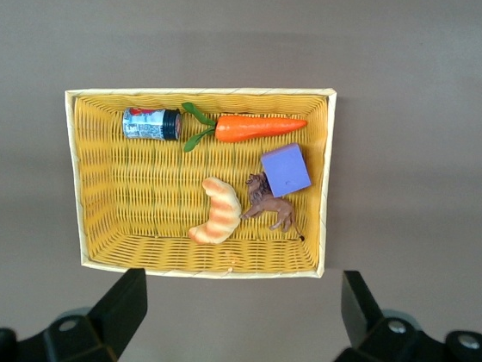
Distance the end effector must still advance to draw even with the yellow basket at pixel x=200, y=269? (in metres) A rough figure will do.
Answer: 0.35 metres
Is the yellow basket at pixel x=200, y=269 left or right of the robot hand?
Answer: left
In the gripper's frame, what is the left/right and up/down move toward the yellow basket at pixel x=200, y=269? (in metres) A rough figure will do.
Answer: left: 0.10 metres; down: 0.16 metres
